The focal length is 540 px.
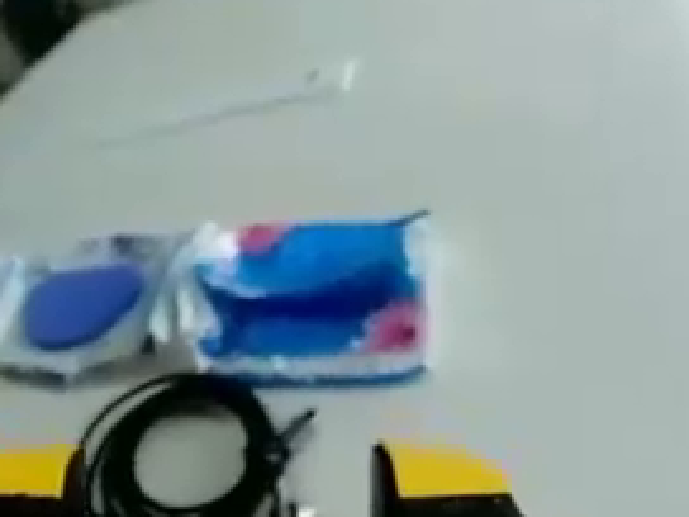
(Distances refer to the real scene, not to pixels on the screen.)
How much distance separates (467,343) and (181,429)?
6.05 inches

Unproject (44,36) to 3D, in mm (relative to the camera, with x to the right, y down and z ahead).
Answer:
(-2039, -1547, 3078)

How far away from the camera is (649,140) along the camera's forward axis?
305 millimetres

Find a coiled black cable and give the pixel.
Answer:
(183, 470)

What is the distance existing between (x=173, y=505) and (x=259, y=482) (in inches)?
2.16

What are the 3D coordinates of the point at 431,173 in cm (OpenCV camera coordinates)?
(5.9, -5.4, 34.9)

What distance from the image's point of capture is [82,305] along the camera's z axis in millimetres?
346

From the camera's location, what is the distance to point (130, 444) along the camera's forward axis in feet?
0.847

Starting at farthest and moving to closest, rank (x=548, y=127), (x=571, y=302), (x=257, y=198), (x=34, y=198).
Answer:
(x=34, y=198)
(x=257, y=198)
(x=548, y=127)
(x=571, y=302)

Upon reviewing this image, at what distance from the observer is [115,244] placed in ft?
1.290

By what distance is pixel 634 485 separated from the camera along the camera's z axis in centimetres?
18.5

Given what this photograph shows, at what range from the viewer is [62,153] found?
57.1 centimetres

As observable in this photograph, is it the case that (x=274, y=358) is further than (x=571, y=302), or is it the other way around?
(x=274, y=358)

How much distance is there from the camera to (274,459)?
0.739 ft

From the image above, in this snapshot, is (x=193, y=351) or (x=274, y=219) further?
(x=274, y=219)

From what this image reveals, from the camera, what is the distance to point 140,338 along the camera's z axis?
1.048ft

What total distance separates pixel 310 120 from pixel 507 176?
185 millimetres

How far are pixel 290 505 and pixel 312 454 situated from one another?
1.27 inches
